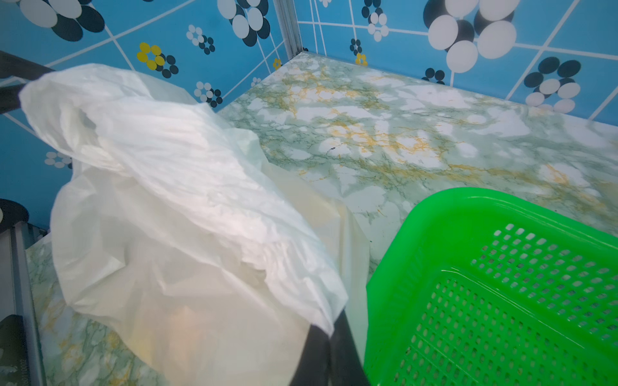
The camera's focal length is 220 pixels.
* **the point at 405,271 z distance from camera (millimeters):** 173
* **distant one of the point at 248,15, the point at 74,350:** point at 248,15
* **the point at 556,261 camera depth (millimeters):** 177
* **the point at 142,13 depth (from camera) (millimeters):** 412
